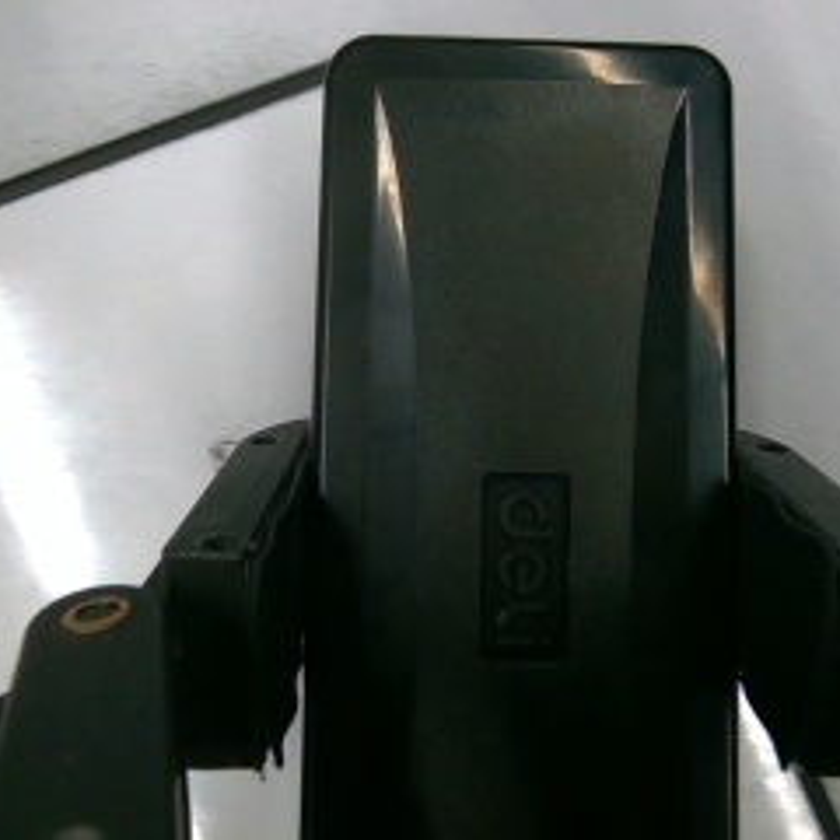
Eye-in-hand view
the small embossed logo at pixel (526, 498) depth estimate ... 7 centimeters.
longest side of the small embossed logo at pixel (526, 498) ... 2 centimeters.
